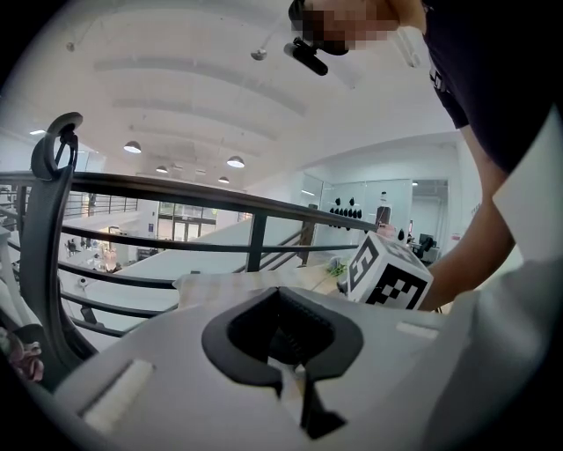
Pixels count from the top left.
**If I'm looking through this camera, how far away is the spot at pixel (205, 181)?**
Depth: 5.96 meters.

**I need to know which is nearer the camera, the spot at pixel (244, 203) or the spot at pixel (310, 139).**
The spot at pixel (244, 203) is the nearer one.

**What is the depth value of the spot at pixel (184, 159)?**
Close to 5.29 meters.

**What's the range from the camera to the spot at pixel (276, 119)?**
The depth is 3.36 meters.

**camera to the spot at pixel (396, 179) distance pls**
The depth is 2.81 meters.

**Estimate the camera's range to the spot at pixel (254, 102).**
Maybe 2.73 meters.

**Measure the straight-line distance from the spot at pixel (396, 179) to the spot at pixel (244, 203).**
~4.20 meters

**Calculate the distance from the spot at pixel (310, 139) to the spot at pixel (254, 102).**
Straight line: 1.80 meters.

